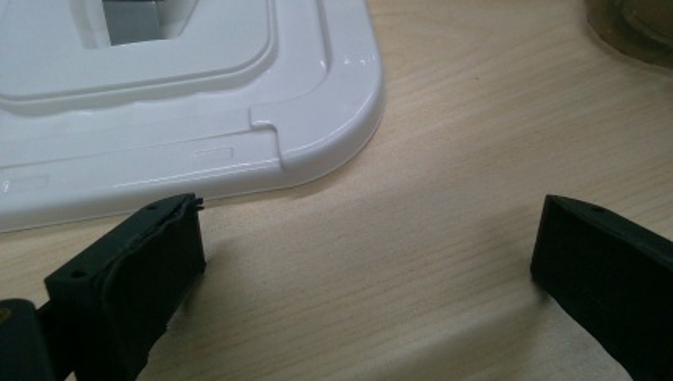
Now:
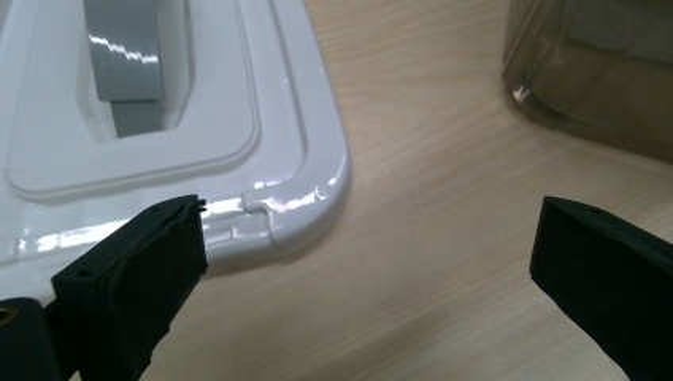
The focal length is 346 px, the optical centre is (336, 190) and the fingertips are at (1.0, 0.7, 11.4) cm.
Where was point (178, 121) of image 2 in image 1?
[182, 29]
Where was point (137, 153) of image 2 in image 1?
[132, 61]
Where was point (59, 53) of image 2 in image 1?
out of view
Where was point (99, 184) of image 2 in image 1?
[85, 92]
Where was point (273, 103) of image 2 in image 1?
[294, 17]
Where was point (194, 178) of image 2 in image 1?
[196, 93]
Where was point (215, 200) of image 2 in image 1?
[216, 116]
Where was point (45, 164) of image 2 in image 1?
[27, 68]
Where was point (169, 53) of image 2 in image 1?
out of view
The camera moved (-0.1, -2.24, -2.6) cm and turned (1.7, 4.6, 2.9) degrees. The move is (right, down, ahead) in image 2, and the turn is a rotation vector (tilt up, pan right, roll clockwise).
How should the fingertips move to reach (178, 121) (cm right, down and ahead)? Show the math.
In image 1: (182, 29)
Lens distortion: small
Corrected for the turn = (182, 29) rotated by (-1.7, -4.6, -2.9) degrees = (142, 44)
Disparity in y = 44 - 121 = -77 px
Pixels from centre = 44 - 190 = -146 px
Depth = (focal length * move down - pixels from centre * move ahead) / disparity = (346 * (-2.24) - (-146) * (-2.6)) / (-77) = (-775.04 - 379.6) / (-77) = -1154.64 / (-77) = 15.0 cm
Right of the camera = (x - centre x) * depth / focal length = (178 - 336) * 15.0 / 346 = -6.8 cm
Down from the camera = (y - centre y) * depth / focal length = (121 - 190) * 15.0 / 346 = -3.0 cm
From the fingertips = (right, down, depth) - fingertips = (-6.8, -3.0, 15.0) - (1.0, 0.7, 11.4) = (-7.8, -3.7, 3.6) cm
Between the fingers? no
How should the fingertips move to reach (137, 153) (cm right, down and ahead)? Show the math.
In image 1: (132, 61)
Lens distortion: small
Corrected for the turn = (132, 61) rotated by (-1.7, -4.6, -2.9) degrees = (89, 78)
Disparity in y = 78 - 153 = -75 px
Pixels from centre = 78 - 190 = -112 px
Depth = (focal length * move down - pixels from centre * move ahead) / disparity = (346 * (-2.24) - (-112) * (-2.6)) / (-75) = (-775.04 - 291.2) / (-75) = -1066.24 / (-75) = 14.2 cm
Right of the camera = (x - centre x) * depth / focal length = (137 - 336) * 14.2 / 346 = -8.2 cm
Down from the camera = (y - centre y) * depth / focal length = (153 - 190) * 14.2 / 346 = -1.5 cm
From the fingertips = (right, down, depth) - fingertips = (-8.2, -1.5, 14.2) - (1.0, 0.7, 11.4) = (-9.2, -2.2, 2.8) cm
Between the fingers? no
